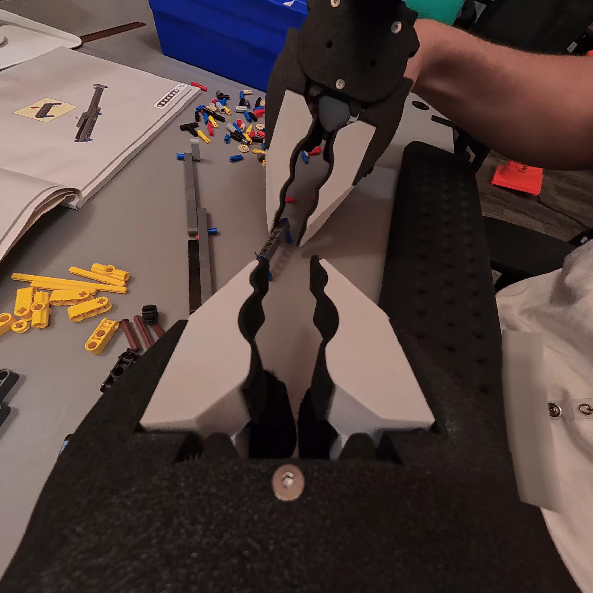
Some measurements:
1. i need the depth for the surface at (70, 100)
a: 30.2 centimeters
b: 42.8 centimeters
a
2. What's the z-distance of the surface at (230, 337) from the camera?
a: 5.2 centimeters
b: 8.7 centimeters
b
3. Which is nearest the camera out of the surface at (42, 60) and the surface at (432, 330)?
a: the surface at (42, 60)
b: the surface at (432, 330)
b
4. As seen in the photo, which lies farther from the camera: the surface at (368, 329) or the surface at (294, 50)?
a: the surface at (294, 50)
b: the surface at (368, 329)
a
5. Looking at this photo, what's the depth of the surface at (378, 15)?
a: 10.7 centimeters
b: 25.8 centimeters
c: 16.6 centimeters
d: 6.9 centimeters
c
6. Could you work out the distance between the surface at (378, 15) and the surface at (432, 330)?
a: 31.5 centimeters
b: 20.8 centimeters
b
